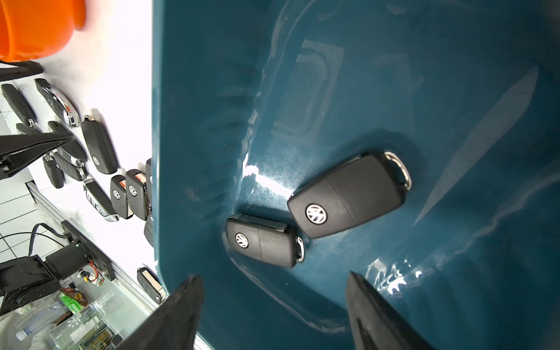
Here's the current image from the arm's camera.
### How far back from the lens is the point at 342,113 (cm)? Tell me briefly.
10.9 cm or so.

### i need the depth for the storage box near 393,75
Give it in cm. Tell me briefly.
That's 9.3 cm.

### How far is the point at 485,202 to the storage box near 393,75 (cm)? Tell me briefly.
Roughly 7.1 cm.

### how much deeper in the frame is the point at 141,305 than the point at 170,310
Give it in cm. Tell me briefly.
The gap is 38.5 cm.

### Where along the depth axis is the point at 414,315, counting from the camera (cm)? Tell me briefly.
It's about 11.9 cm away.

